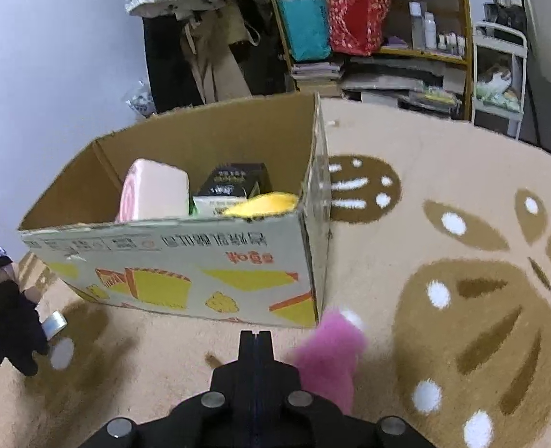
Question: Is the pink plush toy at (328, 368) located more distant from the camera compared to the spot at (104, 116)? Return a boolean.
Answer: false

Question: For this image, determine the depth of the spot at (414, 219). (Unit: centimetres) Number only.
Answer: 25.4

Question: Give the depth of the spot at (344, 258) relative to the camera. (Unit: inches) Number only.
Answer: 9.4

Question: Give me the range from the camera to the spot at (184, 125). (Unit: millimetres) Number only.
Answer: 257

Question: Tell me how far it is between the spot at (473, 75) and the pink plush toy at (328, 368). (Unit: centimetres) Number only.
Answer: 104.4

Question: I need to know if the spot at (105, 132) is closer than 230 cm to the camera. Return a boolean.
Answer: true

